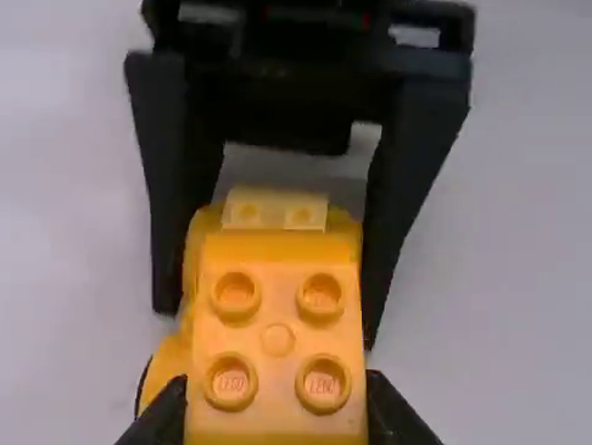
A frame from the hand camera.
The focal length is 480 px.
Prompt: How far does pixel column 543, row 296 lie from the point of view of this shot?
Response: 17.9 centimetres

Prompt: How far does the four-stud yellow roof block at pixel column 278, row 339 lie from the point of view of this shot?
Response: 9.1 centimetres

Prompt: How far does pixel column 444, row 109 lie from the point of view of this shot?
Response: 13.2 centimetres

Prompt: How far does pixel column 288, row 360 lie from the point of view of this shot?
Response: 8.9 centimetres

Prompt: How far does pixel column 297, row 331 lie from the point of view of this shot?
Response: 9.2 centimetres

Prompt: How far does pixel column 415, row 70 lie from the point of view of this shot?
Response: 13.3 centimetres

